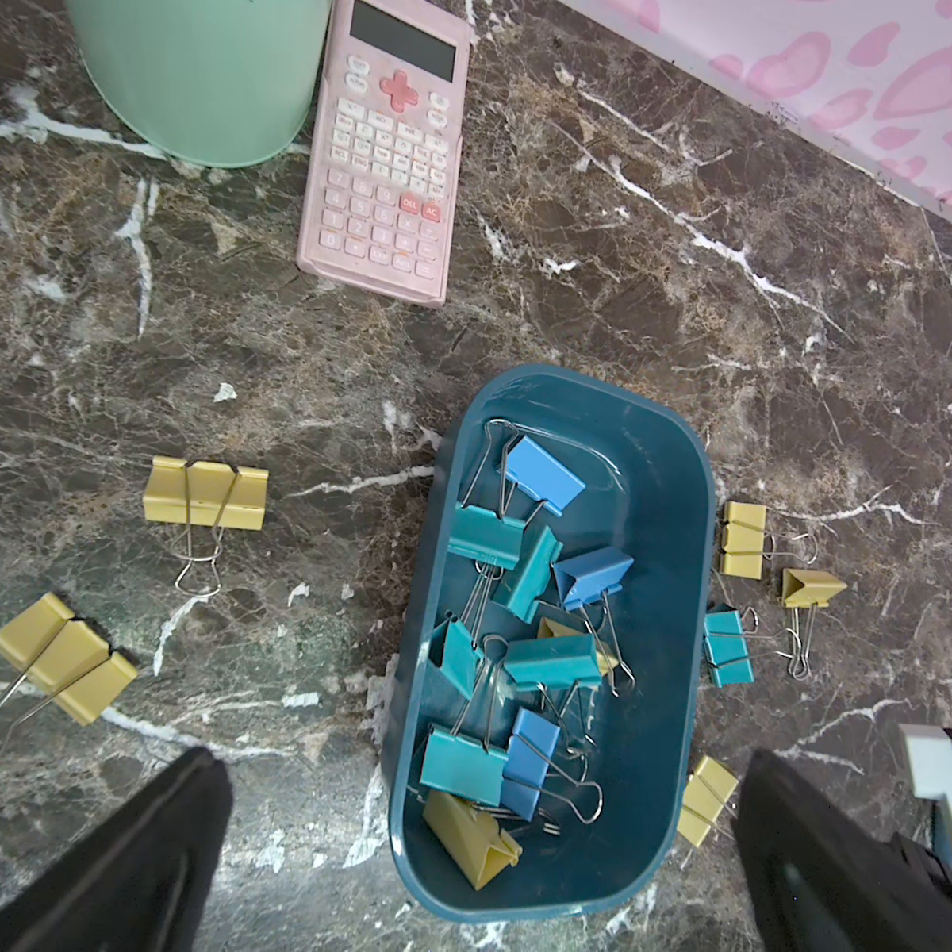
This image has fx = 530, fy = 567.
Give the two-axis move, ignoring depth, that centers the gripper on the yellow clip @ (482, 847). Give it in cm. Digits only. Positive means left and down.
-0.2, 17.3
Gripper pointing at the teal clip @ (520, 589) with under 5 centimetres of offset from its axis?
no
Depth reading at the teal clip @ (520, 589), in cm? Digits only.
30.6
